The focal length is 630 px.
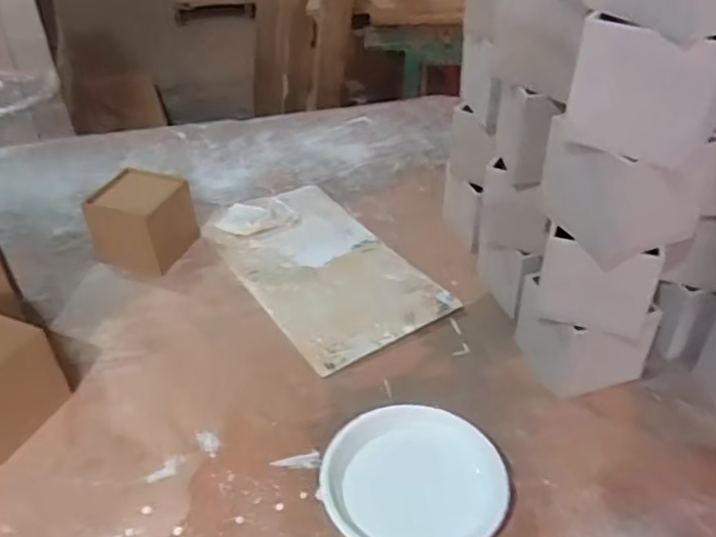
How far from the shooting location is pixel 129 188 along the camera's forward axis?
93.2 centimetres

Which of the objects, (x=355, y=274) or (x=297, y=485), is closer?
(x=297, y=485)

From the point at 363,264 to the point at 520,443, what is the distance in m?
0.36

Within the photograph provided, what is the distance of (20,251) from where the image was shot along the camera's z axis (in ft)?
3.18

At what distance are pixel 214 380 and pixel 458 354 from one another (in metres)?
0.31

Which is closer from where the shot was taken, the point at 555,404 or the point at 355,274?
the point at 555,404

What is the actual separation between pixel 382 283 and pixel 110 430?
402 millimetres

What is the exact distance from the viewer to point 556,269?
0.67 metres

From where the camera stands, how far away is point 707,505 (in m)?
0.63

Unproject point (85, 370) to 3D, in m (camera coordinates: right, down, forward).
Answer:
(-0.340, 0.127, 0.789)

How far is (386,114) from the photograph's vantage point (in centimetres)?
135.7

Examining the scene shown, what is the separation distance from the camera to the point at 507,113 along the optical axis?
0.77 meters

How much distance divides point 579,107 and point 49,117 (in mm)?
1893

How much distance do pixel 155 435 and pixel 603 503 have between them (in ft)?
1.59

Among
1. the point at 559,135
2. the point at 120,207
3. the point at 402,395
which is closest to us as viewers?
the point at 559,135

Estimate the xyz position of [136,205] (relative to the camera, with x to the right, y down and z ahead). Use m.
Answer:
(-0.311, -0.089, 0.889)

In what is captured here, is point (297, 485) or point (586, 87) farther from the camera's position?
point (297, 485)

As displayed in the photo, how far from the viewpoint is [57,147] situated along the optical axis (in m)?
1.27

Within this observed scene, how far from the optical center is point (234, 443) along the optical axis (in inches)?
27.63

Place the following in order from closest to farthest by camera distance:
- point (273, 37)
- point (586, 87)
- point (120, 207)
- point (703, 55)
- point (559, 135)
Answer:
point (703, 55), point (586, 87), point (559, 135), point (120, 207), point (273, 37)

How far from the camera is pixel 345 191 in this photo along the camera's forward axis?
1125mm

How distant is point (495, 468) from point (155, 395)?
40.3 cm

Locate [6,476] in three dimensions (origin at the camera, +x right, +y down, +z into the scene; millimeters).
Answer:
(-373, 220, 671)
